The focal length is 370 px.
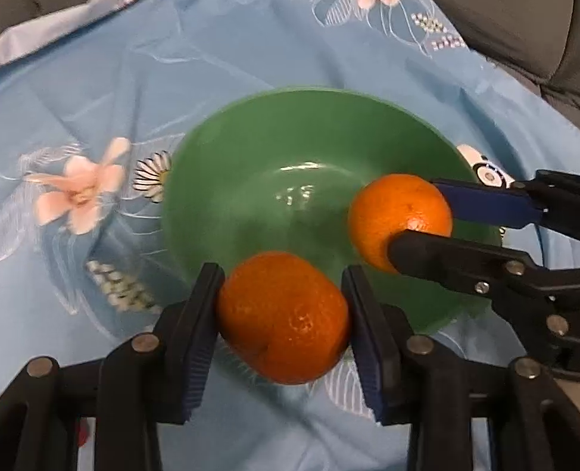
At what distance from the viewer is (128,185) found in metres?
0.293

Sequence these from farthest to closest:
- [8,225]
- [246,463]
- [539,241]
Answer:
1. [539,241]
2. [8,225]
3. [246,463]

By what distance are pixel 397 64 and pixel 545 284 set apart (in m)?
0.447

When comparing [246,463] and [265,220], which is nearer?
[246,463]

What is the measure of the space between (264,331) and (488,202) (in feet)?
0.391

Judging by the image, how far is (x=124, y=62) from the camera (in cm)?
34.5

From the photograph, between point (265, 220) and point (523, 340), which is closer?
point (523, 340)

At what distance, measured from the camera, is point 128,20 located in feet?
1.420

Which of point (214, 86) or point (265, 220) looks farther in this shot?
point (214, 86)

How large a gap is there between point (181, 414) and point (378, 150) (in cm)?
26.4

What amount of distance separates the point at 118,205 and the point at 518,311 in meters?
0.270

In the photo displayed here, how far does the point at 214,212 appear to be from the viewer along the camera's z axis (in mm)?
267

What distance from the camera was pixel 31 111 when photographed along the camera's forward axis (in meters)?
0.328

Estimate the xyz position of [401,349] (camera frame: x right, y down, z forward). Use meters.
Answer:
(0.026, 0.027, 0.080)

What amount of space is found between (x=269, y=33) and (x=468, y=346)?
47.6cm

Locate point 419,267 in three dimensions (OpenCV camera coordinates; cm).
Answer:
(4.8, 1.3, 13.0)

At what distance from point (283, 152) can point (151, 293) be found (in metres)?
0.155

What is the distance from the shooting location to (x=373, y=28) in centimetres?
50.2

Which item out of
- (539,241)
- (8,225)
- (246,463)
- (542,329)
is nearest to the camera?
(542,329)

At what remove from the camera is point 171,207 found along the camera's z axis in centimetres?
20.6

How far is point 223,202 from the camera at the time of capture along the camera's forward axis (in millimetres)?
274

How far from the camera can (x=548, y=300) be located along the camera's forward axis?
0.090m

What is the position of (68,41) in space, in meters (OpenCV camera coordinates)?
(-0.328, -0.271, 0.406)
